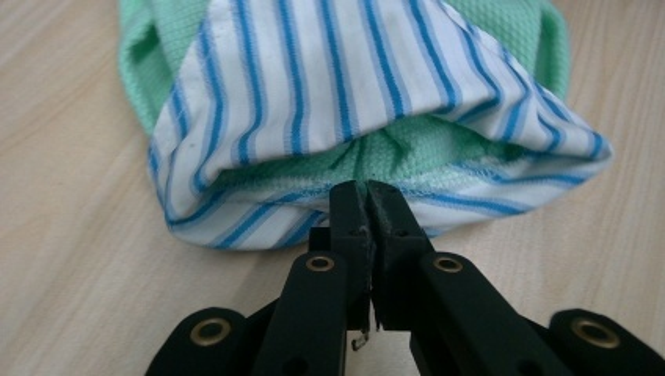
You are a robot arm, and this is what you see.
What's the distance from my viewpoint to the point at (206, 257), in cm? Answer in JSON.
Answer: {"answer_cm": 11.4}
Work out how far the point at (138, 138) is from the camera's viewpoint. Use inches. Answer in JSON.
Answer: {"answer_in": 4.9}
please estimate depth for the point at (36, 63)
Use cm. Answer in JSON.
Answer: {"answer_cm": 13.2}
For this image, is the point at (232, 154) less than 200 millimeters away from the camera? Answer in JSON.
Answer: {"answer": true}
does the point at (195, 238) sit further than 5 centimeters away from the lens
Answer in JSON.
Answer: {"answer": true}
